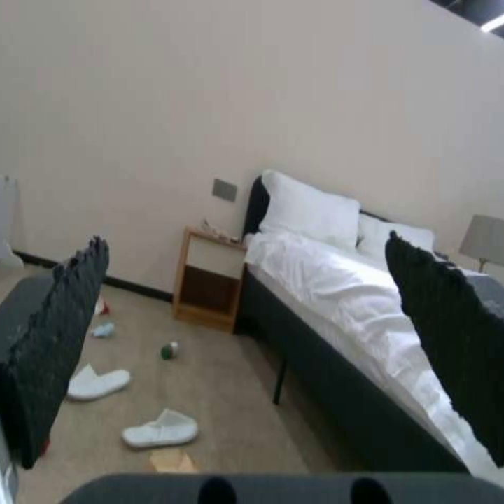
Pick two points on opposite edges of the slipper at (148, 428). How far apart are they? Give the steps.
Physical span ≈ 24.8 cm
Edge pixels: (123, 431), (196, 424)
Apparent span = √((196 − 123)² + (431 − 424)²) = 73 px
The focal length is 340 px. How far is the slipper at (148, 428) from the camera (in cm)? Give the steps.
Depth = focal length × physical span / apparent span = 340 × 24.8 / 73 = 115.5 cm
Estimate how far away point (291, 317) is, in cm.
152.8
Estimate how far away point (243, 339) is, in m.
2.216
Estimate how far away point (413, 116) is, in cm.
264.1
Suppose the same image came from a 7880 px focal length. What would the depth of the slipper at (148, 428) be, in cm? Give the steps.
Depth = focal length × physical span / apparent span = 7880 × 24.8 / 73 = 2677.0 cm
